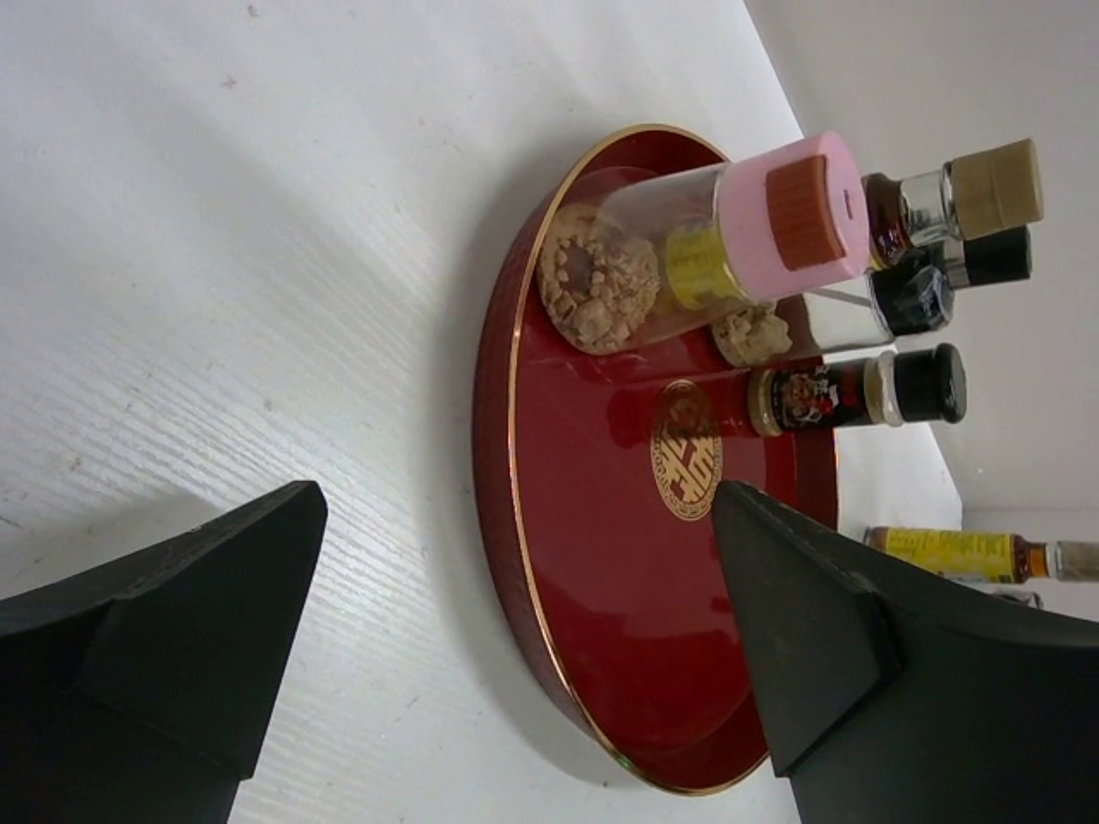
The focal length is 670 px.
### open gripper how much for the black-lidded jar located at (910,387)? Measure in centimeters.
3.4 centimeters

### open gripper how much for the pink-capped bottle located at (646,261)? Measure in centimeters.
4.9 centimeters

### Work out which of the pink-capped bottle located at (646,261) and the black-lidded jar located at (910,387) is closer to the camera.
the pink-capped bottle

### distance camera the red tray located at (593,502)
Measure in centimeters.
27.3 centimeters

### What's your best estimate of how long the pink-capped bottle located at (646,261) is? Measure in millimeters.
115 millimeters

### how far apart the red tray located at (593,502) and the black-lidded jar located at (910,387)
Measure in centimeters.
17.9 centimeters

